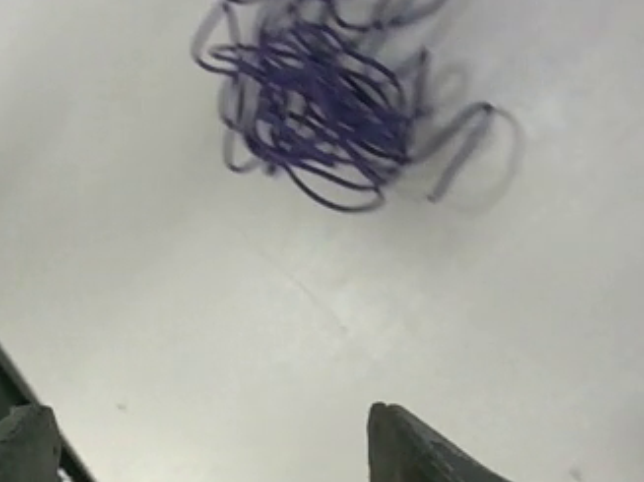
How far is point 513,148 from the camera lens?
258mm

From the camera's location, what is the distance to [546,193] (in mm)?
254

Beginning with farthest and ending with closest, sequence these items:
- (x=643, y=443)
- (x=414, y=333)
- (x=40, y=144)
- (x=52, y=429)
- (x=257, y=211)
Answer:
(x=40, y=144), (x=257, y=211), (x=414, y=333), (x=643, y=443), (x=52, y=429)

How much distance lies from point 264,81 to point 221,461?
134 millimetres

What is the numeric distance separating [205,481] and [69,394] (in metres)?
0.071

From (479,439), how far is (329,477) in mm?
53

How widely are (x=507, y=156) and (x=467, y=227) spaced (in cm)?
2.3

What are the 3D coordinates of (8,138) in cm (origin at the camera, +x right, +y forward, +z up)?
(-13.0, 34.4, 4.2)

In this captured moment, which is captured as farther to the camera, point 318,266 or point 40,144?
point 40,144

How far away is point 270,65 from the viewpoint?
0.928ft

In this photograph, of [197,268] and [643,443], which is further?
[197,268]

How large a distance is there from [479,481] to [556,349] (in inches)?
6.09

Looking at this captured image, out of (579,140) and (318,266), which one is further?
(318,266)

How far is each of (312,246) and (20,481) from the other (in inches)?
7.06

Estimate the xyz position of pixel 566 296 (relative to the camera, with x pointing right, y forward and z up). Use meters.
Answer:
(0.068, 0.252, -0.016)

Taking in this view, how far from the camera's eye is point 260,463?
0.971 ft

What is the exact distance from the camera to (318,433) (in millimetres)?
286

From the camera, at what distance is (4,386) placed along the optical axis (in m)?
0.347

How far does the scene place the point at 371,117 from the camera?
0.893 feet

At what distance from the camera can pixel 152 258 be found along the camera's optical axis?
315 mm

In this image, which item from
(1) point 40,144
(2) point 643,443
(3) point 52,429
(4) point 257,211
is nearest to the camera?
(3) point 52,429

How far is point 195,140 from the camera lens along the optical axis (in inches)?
12.00

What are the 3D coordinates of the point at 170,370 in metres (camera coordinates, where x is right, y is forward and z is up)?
(-0.057, 0.312, -0.049)
